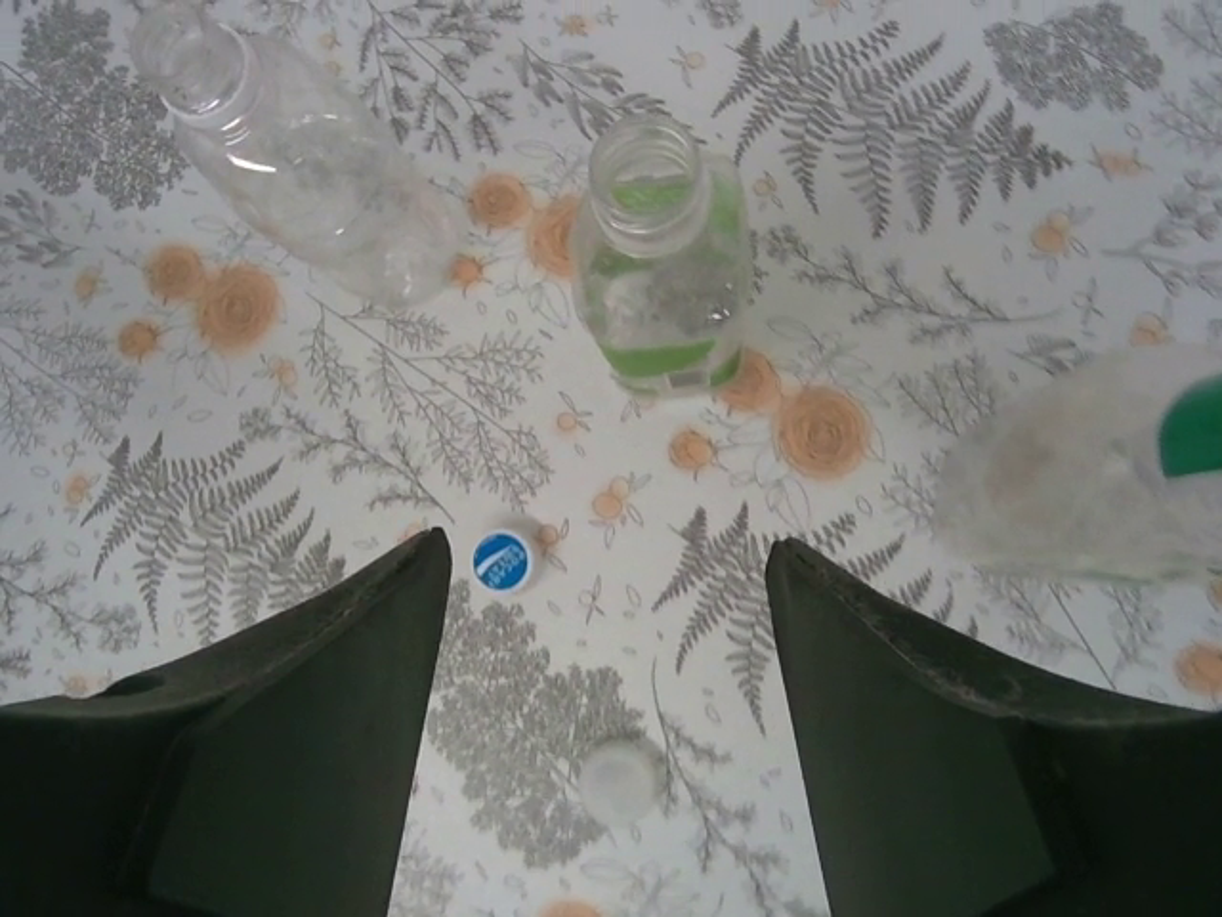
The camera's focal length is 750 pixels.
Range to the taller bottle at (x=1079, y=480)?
Looks like 0.309 metres.
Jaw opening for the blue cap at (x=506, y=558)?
Looks like 0.026 metres.
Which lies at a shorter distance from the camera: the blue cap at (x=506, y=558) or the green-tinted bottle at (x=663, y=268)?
The green-tinted bottle.
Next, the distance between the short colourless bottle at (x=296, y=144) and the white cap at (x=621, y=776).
0.271 metres or so.
